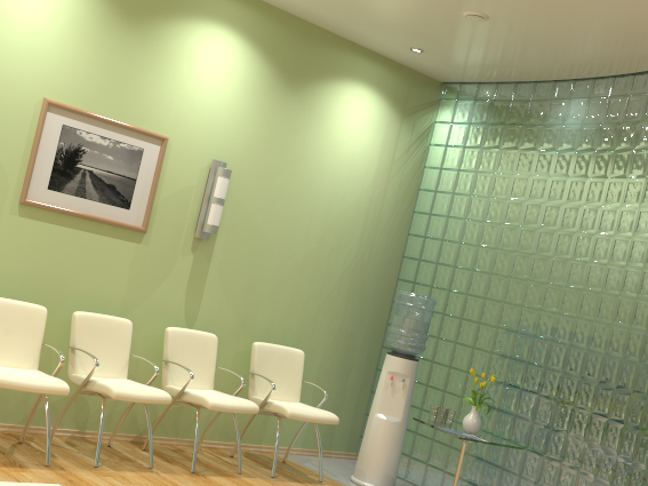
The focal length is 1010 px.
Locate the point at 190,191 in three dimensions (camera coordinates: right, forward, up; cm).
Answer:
(-96, 726, 37)

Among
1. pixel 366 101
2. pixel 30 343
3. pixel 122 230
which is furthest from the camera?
pixel 366 101

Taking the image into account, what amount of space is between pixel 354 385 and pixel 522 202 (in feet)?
6.90

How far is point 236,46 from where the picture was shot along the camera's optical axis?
7.37 metres

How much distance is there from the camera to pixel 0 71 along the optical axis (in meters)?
6.15

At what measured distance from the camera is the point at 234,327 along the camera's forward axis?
25.3ft

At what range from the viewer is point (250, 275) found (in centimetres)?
775

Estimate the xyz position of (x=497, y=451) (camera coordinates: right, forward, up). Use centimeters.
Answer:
(128, 767, -155)

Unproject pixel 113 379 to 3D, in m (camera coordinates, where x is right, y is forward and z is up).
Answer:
(-1.42, 6.73, -0.92)

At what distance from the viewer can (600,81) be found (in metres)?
7.62

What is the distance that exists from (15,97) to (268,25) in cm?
212

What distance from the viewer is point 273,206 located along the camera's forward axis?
25.6 feet

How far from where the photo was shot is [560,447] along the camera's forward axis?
712cm

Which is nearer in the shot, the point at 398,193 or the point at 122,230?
the point at 122,230

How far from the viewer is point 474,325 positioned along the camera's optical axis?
814 centimetres

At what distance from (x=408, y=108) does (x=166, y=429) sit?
3.39 metres

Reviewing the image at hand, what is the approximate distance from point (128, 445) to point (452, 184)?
3486 millimetres

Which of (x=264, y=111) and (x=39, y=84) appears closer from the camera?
(x=39, y=84)

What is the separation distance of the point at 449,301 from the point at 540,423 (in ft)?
4.64

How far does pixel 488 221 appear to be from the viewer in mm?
8254

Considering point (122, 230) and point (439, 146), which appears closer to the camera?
point (122, 230)

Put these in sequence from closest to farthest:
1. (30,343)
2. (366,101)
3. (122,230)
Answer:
(30,343) → (122,230) → (366,101)

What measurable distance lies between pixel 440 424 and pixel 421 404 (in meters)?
0.92
